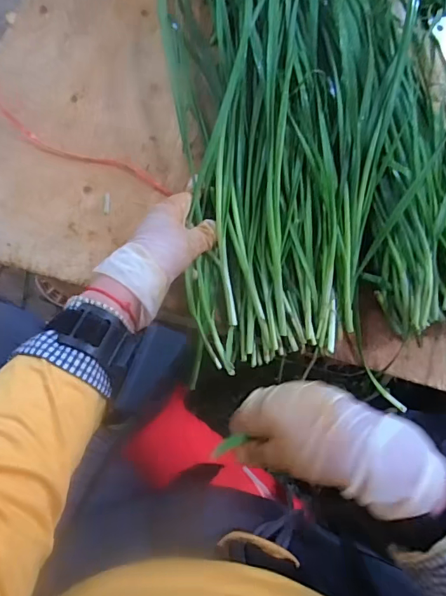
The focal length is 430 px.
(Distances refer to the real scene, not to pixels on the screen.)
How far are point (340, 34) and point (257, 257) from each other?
25.9 cm

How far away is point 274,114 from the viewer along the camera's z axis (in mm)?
426

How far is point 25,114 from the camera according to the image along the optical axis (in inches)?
17.24

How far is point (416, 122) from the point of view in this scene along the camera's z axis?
45.0 cm

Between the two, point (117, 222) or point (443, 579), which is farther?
point (117, 222)

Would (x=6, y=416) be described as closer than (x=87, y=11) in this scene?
Yes

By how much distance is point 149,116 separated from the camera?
46.7 centimetres

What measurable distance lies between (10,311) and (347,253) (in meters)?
0.339

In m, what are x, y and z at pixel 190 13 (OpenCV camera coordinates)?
(-0.036, -0.323, 0.491)

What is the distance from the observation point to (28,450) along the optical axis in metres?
0.257

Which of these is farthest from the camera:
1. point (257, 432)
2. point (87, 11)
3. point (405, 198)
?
point (87, 11)

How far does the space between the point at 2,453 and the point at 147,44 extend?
17.44 inches

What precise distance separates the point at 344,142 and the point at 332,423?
29.2 centimetres

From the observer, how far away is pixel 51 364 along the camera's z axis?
0.935 ft

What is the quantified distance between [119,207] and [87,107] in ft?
0.380

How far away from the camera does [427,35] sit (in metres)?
0.523

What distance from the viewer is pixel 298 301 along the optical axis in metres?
0.427

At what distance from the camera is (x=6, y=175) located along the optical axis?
0.435 metres

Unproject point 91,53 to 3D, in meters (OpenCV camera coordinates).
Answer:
(-0.144, -0.267, 0.471)

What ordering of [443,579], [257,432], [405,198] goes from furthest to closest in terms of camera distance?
1. [405,198]
2. [257,432]
3. [443,579]

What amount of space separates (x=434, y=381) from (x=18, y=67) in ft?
1.833

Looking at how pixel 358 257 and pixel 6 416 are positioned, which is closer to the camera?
pixel 6 416

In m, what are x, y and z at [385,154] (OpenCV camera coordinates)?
(0.165, -0.144, 0.434)
